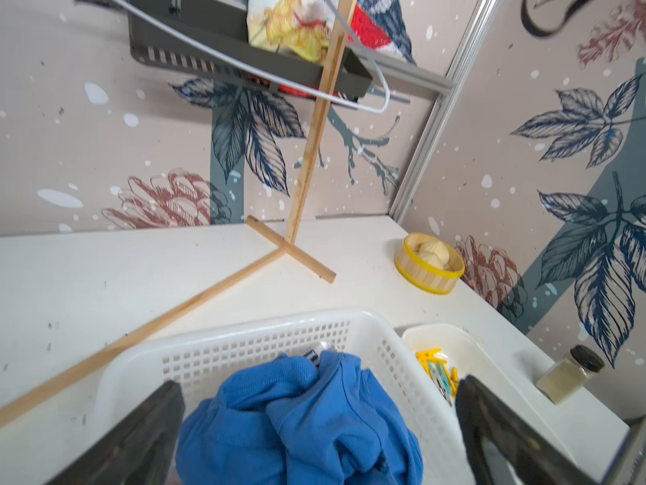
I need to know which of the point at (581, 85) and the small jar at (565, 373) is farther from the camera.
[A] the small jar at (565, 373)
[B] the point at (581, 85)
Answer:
B
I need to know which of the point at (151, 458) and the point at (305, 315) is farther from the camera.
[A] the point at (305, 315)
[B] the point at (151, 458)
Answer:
A
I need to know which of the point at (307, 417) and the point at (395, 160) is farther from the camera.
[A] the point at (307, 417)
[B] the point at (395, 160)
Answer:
B
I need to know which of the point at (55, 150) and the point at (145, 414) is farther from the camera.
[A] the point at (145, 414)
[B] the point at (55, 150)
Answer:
B
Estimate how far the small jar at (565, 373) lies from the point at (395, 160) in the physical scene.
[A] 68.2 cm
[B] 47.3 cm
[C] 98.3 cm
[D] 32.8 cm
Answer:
A
